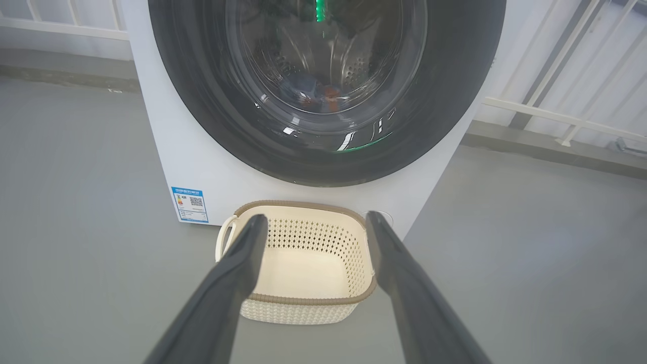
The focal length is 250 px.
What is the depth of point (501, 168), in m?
1.077
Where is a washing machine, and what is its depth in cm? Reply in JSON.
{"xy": [313, 95], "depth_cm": 41.6}
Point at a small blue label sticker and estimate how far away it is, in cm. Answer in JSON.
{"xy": [189, 198], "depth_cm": 52.7}
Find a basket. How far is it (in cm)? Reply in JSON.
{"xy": [315, 282], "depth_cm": 53.5}
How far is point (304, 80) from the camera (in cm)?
40.3
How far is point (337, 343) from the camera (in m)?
0.442
